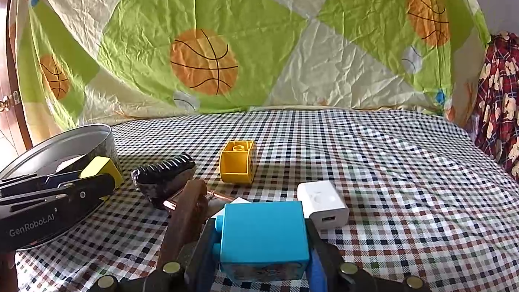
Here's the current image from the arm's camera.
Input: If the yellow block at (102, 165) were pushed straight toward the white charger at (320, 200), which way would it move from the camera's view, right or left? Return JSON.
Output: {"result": "right"}
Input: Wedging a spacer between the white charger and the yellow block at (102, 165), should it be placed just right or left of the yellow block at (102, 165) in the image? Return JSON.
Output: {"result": "right"}
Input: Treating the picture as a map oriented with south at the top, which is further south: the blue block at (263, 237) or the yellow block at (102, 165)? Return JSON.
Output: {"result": "the yellow block"}
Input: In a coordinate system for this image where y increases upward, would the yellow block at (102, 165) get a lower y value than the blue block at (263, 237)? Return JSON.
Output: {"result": "no"}
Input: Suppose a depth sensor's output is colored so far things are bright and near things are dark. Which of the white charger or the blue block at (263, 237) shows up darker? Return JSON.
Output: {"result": "the blue block"}
